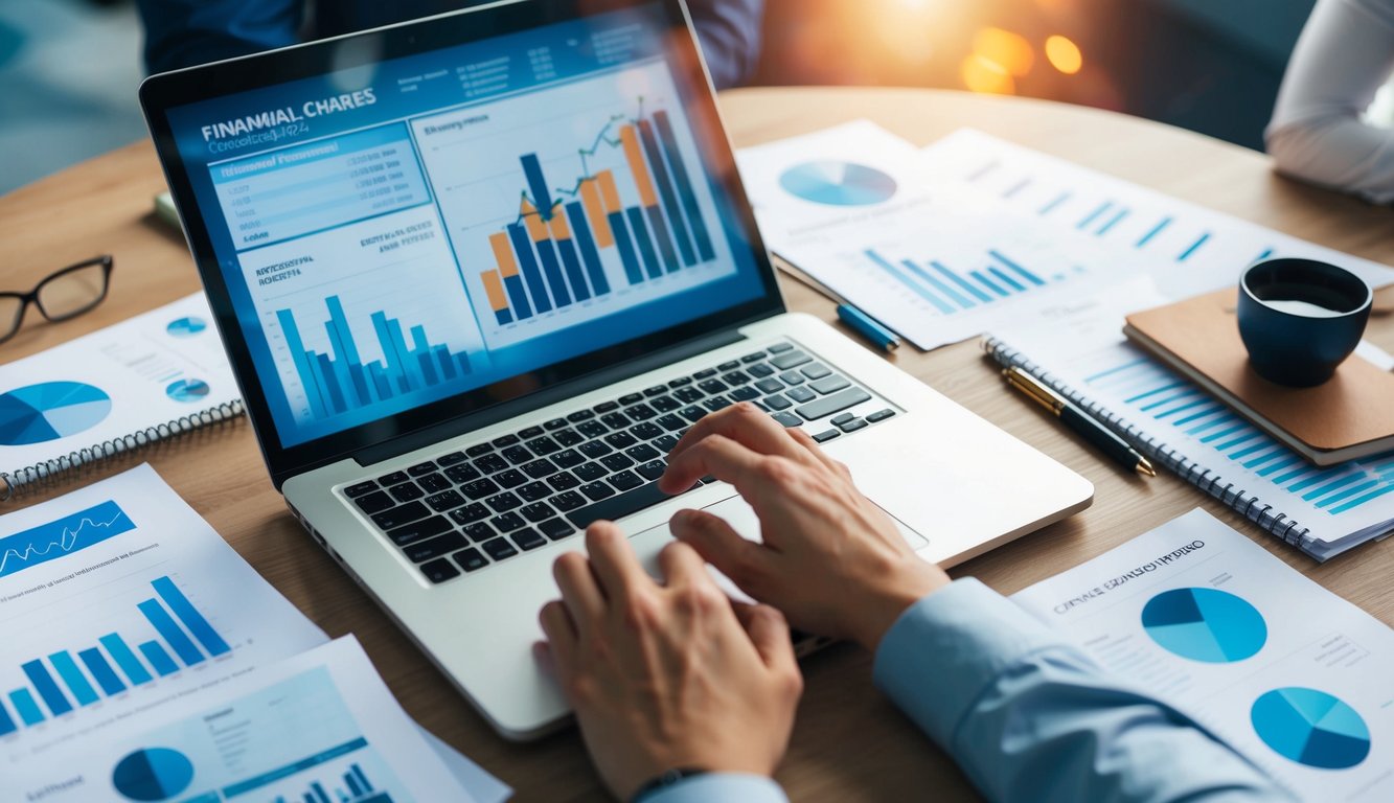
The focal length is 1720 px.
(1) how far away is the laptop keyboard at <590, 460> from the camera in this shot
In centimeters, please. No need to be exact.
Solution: Around 86 cm.
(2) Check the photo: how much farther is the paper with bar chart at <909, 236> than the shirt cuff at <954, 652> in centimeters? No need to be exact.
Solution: Looks like 39 cm.
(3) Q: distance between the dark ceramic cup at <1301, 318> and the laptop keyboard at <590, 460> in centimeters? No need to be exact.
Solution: They're about 38 cm apart.
